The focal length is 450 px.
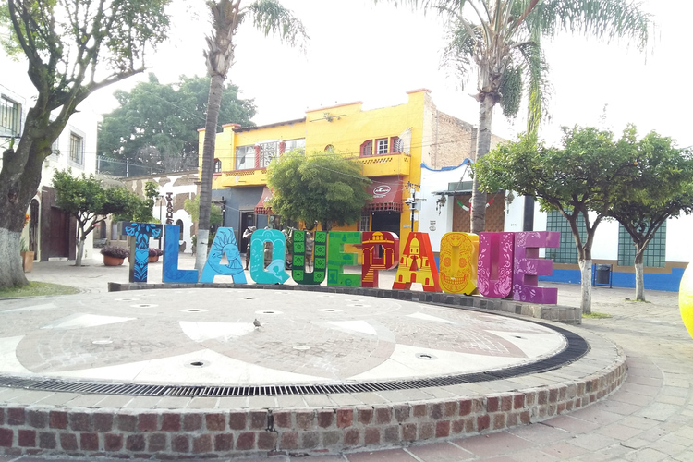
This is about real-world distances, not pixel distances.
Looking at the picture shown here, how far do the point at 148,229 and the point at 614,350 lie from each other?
9.22 m

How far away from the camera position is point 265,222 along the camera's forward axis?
102 ft

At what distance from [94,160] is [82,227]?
582 centimetres

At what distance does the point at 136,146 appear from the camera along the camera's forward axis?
42.8 meters

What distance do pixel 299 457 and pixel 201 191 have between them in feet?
37.3

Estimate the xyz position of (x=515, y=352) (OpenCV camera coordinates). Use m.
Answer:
(1.89, 1.36, 5.04)

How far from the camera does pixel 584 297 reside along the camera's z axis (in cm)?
1018

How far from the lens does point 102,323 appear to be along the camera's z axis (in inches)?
214

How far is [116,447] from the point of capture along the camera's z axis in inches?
108

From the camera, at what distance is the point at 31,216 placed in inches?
740

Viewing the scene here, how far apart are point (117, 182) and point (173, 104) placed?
29.6 feet

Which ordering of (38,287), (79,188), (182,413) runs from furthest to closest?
(79,188) > (38,287) > (182,413)

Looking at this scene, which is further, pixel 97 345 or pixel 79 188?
pixel 79 188

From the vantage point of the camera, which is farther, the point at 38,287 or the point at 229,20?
the point at 229,20

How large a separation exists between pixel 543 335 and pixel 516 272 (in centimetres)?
285

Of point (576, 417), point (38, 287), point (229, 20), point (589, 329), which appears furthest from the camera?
point (229, 20)

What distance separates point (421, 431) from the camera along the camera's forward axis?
313 centimetres

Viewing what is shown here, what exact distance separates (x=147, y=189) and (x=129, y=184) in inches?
640

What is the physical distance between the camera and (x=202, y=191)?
519 inches

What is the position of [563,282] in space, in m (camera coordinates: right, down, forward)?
(9.29, 2.20, 19.30)

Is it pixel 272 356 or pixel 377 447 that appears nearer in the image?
pixel 377 447

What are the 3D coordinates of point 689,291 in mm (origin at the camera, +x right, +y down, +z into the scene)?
(4408, 777, 5771)

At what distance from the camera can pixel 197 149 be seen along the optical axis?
44.7 metres
